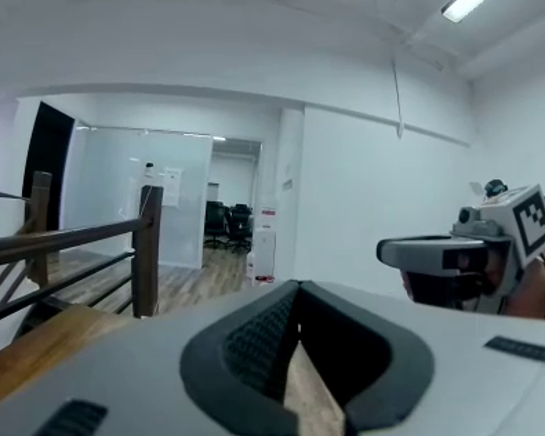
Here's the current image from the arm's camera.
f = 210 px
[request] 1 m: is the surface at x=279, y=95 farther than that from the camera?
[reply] Yep
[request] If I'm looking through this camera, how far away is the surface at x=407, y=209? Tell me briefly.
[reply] It's about 1.91 m away.
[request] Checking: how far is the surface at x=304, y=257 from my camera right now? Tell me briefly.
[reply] Depth: 1.83 m.
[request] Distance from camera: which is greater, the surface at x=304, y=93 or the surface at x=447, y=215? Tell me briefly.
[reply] The surface at x=447, y=215 is more distant.
